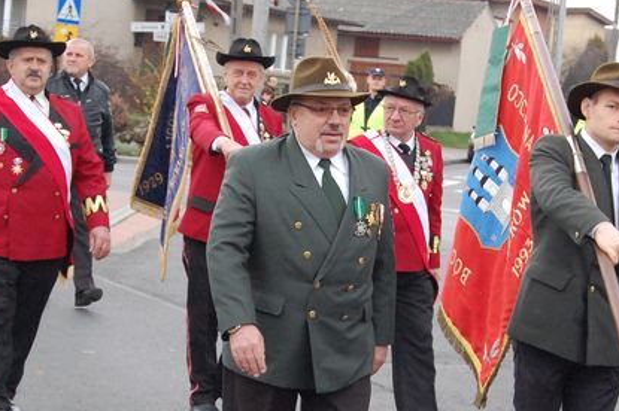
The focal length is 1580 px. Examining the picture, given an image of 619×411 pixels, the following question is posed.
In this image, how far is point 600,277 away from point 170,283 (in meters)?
8.34

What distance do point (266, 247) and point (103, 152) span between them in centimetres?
709

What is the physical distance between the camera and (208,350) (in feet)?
27.8

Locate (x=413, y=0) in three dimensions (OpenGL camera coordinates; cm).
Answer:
(465, 913, -7049)

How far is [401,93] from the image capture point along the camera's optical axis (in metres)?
8.19

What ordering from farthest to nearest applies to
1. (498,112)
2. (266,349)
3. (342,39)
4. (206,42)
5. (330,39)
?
(342,39)
(206,42)
(330,39)
(498,112)
(266,349)

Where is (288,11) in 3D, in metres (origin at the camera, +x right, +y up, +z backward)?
(-0.29, 2.74, -22.35)

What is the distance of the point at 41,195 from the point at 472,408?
296cm

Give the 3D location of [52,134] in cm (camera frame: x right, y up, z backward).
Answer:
(-129, 36, -804)

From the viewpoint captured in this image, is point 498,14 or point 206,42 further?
point 498,14

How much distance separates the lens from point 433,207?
8.49 m

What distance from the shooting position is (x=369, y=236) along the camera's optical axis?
18.3ft

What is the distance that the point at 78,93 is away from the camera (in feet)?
38.5

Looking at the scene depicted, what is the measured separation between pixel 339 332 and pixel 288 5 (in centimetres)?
1716

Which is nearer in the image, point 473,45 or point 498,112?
point 498,112

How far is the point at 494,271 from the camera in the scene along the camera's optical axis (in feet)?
24.2

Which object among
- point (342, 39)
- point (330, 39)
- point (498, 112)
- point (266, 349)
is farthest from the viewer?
point (342, 39)

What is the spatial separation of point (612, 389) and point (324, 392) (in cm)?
113

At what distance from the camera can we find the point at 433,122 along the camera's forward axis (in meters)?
64.1

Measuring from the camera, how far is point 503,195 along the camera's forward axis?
737 cm

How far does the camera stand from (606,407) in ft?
18.8

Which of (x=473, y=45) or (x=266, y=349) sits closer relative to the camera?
(x=266, y=349)

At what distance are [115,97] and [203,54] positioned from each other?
2881 cm
